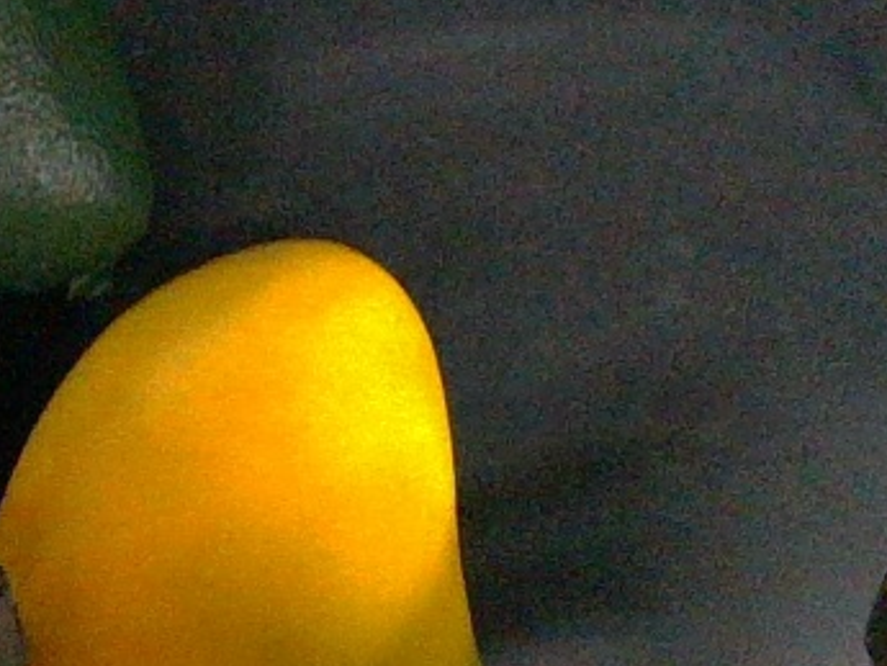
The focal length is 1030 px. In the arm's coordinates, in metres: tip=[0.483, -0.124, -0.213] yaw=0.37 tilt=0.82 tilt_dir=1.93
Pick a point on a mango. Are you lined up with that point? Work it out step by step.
Mango: at (260, 644)
Where the gripper would land if lowered vertically: (419, 603)
Offset right in the picture ≈ -0.016 m
Offset up in the picture ≈ -0.005 m
Picture right, in the arm's axes = (cos(yaw), sin(yaw)) = (cos(0.37), sin(0.37)) = (0.932, 0.362)
Picture up, in the arm's axes = (-sin(yaw), cos(yaw)) = (-0.362, 0.932)
Move = offset right * picture right + offset up * picture up = -0.016 * (0.932, 0.362) + (-0.005) * (-0.362, 0.932) = (-0.013, -0.010) m
New position = tip + move = (0.483, -0.124) + (-0.013, -0.010) = (0.470, -0.134) m
Length of the move = sqrt((-0.013)^2 + (-0.010)^2) = 0.016 m
Lined up (within 0.02 m)? 0.016 < 0.02, so yes
